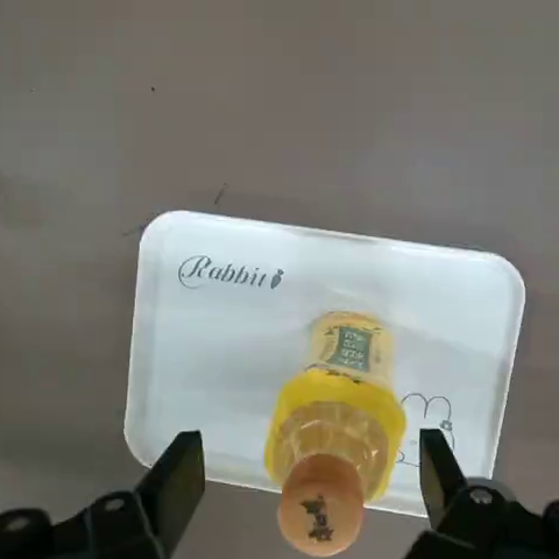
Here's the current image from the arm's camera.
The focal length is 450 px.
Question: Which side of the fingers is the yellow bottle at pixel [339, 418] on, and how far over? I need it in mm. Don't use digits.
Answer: nine millimetres to the right

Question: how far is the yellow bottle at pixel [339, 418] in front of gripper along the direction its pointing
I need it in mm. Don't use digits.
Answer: thirty-two millimetres

